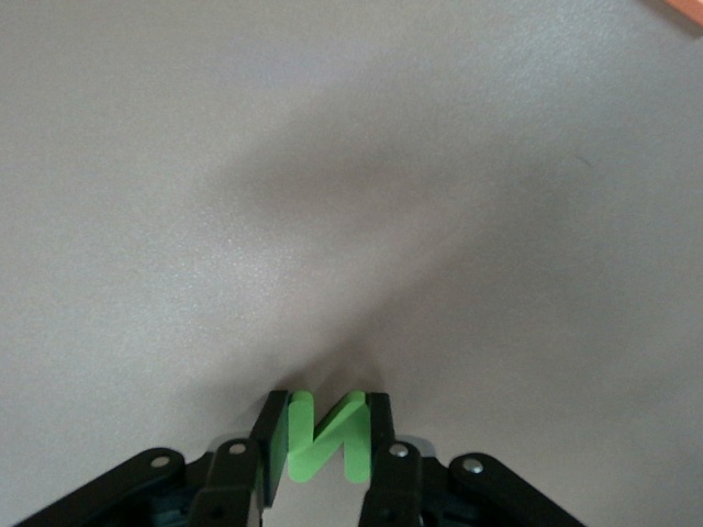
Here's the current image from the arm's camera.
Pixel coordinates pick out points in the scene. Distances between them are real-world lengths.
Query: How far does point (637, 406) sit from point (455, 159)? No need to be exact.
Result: about 12 cm
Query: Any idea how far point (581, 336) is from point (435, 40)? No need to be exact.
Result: about 12 cm
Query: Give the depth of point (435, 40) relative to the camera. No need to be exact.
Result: about 14 cm
